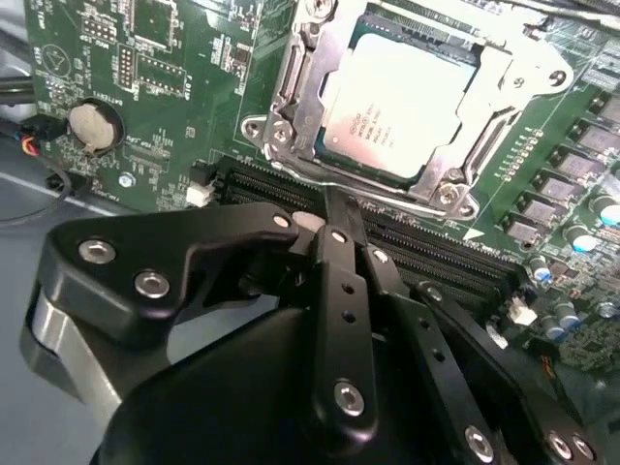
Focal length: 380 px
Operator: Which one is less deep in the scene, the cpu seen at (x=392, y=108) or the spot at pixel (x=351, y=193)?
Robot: The cpu seen at (x=392, y=108), it seems.
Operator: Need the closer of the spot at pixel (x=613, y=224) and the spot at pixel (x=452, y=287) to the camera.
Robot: That's the spot at pixel (x=613, y=224).
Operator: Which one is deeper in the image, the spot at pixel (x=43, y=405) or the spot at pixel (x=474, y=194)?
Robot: The spot at pixel (x=474, y=194) is deeper.
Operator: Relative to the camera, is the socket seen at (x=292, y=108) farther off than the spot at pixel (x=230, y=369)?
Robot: yep
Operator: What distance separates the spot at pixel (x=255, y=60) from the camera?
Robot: That's 142 mm.
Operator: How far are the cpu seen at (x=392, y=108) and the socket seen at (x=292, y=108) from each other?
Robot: Just about 38 mm.
